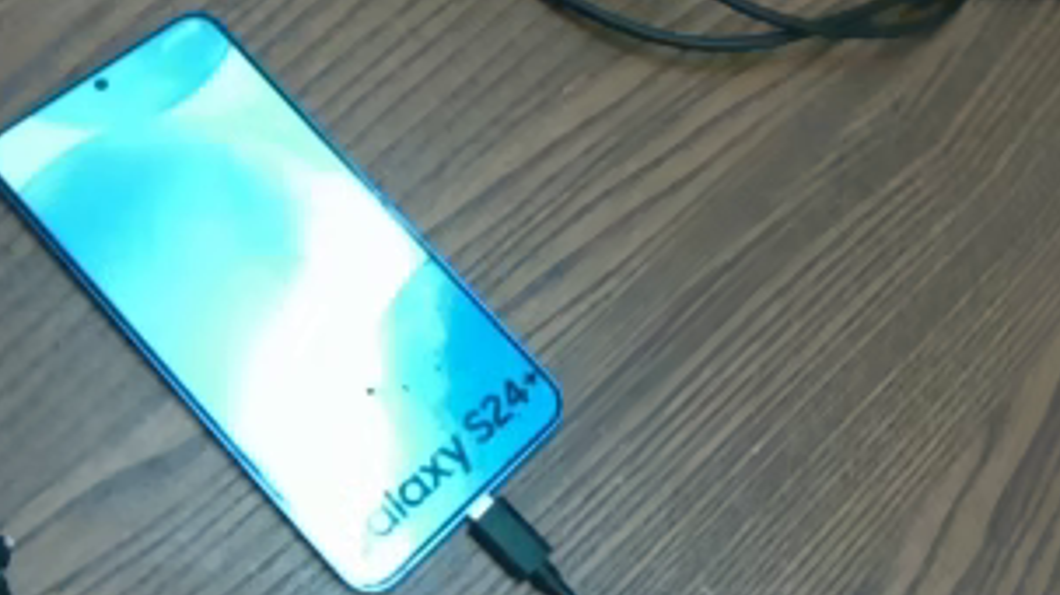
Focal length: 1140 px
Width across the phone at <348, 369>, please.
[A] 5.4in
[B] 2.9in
B
